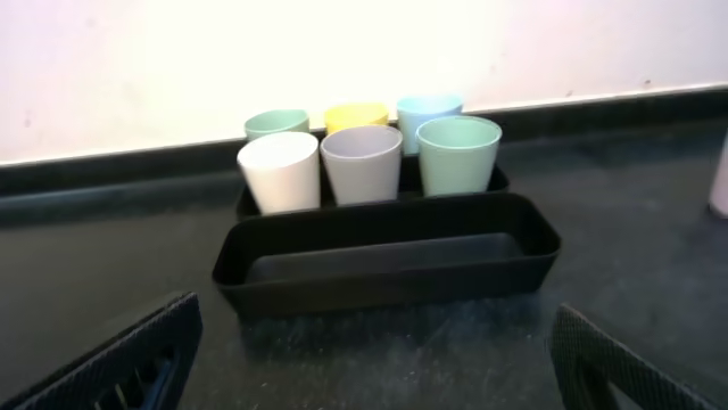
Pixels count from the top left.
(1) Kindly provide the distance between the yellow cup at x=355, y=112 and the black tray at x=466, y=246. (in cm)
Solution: 19.7cm
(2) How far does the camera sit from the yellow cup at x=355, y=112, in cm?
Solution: 42.1cm
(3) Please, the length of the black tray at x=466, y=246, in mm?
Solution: 258mm
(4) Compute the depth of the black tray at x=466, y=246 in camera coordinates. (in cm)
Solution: 32.8cm
